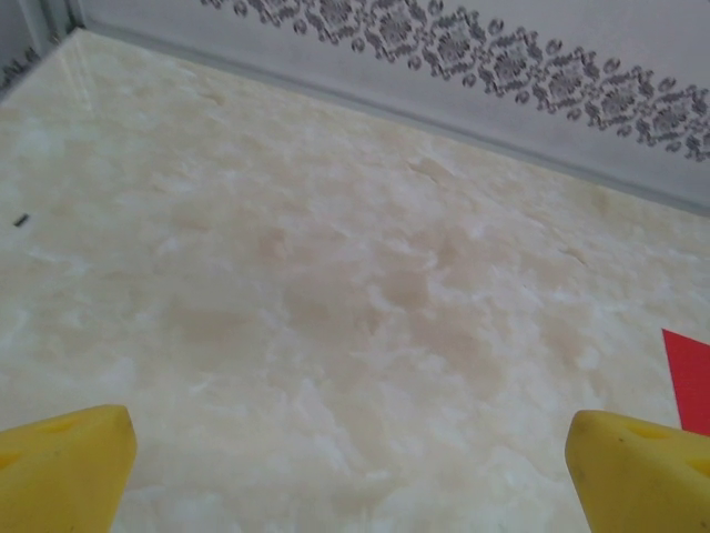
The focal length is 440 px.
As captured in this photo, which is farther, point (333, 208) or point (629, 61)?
point (629, 61)

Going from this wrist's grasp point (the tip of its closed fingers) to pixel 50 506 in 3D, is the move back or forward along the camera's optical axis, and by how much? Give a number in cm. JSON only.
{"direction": "back", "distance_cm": 2.4}

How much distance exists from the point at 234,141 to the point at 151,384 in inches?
8.64

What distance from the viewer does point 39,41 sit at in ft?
1.336

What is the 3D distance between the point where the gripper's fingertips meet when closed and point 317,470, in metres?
0.179

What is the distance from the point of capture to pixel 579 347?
34.4 centimetres

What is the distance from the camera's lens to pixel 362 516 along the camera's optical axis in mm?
244

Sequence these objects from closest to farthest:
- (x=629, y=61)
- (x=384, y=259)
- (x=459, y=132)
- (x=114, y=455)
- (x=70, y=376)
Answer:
(x=114, y=455) < (x=70, y=376) < (x=384, y=259) < (x=629, y=61) < (x=459, y=132)

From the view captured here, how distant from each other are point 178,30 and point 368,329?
370 mm

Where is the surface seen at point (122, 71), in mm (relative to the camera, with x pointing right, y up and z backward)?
(-208, 183, -398)

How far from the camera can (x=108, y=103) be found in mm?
371

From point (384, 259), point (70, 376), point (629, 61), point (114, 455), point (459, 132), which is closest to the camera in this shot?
point (114, 455)

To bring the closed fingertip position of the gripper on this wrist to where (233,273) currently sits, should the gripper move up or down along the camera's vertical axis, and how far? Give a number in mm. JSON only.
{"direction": "up", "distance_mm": 32}

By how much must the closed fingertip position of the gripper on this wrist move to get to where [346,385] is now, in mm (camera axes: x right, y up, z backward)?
(-2, -41, -189)

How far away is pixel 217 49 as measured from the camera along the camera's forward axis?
17.95 inches

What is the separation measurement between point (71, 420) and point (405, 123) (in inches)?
17.89

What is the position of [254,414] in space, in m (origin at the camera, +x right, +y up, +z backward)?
(-0.056, -0.086, -0.261)

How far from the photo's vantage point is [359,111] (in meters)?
0.473

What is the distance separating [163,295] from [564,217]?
1.214ft

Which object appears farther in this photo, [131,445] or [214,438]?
[214,438]

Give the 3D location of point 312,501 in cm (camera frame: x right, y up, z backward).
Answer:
(-2.0, -12.9, -24.3)

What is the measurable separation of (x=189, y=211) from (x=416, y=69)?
27.5 cm

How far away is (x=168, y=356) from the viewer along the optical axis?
26.7cm

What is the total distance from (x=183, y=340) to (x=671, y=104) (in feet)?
1.669

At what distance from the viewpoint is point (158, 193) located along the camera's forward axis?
0.332m

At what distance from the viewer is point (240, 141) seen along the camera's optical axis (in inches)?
15.06

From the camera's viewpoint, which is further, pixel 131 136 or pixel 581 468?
pixel 131 136
